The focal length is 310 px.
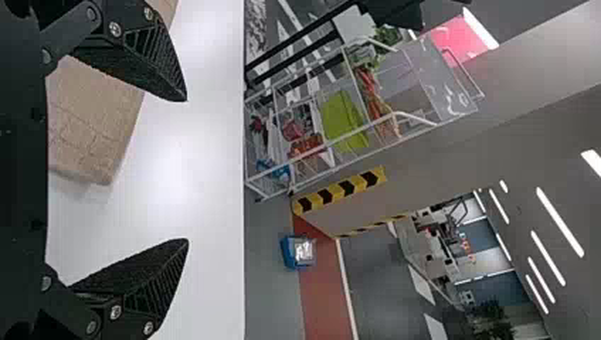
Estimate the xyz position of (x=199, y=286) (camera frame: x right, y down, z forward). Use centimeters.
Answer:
(-12.8, 14.3, 37.0)

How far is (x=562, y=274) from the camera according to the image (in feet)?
21.184

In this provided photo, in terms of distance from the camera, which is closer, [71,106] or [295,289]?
[71,106]

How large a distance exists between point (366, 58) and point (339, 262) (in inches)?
78.21

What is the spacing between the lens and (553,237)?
19.494 ft

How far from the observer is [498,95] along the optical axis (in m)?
2.083

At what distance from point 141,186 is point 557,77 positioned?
8.079 feet

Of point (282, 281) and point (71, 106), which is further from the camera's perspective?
point (282, 281)

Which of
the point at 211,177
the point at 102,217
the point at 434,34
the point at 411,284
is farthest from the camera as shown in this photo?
the point at 411,284

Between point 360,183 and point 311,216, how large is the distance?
0.577 metres

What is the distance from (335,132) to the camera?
69.90 inches

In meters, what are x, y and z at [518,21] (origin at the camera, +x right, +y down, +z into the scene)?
(2.593, -1.790, 3.712)

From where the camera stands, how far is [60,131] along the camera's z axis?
0.290m

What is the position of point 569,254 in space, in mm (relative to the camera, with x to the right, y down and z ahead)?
(4782, 1553, 5528)

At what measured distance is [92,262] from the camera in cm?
27.7

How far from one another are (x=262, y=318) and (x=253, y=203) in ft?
2.331

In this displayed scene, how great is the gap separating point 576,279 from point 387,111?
21.947 ft

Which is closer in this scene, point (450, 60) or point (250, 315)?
point (250, 315)

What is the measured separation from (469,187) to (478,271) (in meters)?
11.718

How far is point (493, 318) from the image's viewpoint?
12.015 meters

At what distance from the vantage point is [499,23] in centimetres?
426.0

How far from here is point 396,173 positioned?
2.304 metres

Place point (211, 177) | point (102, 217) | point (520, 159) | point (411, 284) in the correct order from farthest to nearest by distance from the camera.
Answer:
point (411, 284), point (520, 159), point (211, 177), point (102, 217)
